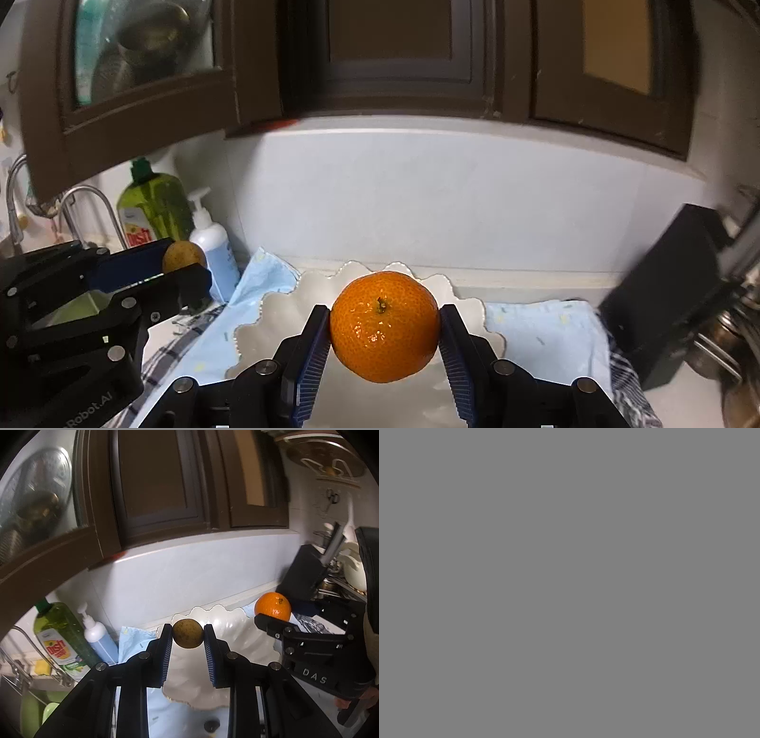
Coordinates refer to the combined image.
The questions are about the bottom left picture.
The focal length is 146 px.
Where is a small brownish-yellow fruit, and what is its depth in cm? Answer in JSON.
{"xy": [188, 636], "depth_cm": 11.0}
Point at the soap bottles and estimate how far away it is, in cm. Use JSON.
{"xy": [99, 639], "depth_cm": 27.6}
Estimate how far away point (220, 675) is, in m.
0.06
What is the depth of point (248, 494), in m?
0.39
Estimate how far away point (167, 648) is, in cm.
8.9
